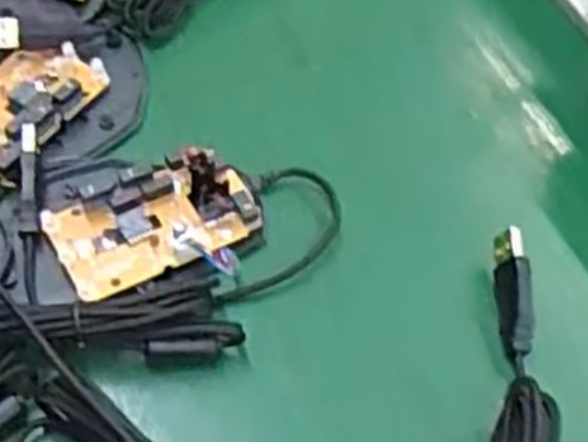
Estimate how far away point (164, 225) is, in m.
0.394
